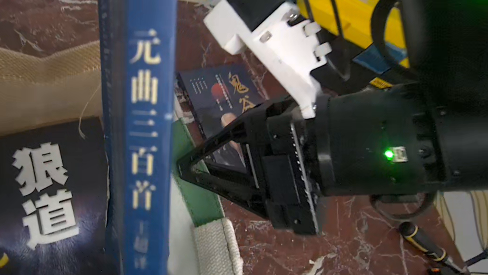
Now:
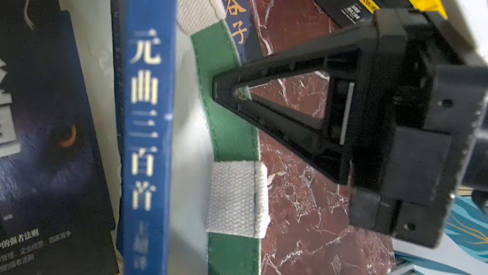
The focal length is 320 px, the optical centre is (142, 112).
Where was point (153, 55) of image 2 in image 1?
moved
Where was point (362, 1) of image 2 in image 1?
[372, 82]
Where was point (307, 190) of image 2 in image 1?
[367, 273]
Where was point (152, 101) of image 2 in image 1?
moved
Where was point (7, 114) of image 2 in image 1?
[69, 206]
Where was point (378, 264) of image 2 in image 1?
out of view
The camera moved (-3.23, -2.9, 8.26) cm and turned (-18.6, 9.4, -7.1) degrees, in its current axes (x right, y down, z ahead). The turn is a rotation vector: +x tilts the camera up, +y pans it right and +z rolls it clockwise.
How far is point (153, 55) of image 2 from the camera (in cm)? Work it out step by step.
Match in image 1: it moved, so can't triangulate
Estimated depth: about 6.0 cm
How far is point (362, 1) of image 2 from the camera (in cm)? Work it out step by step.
Match in image 1: (372, 82)
Lens distortion: small, but non-square pixels can throw off triangulation
Estimated depth: about 58.8 cm
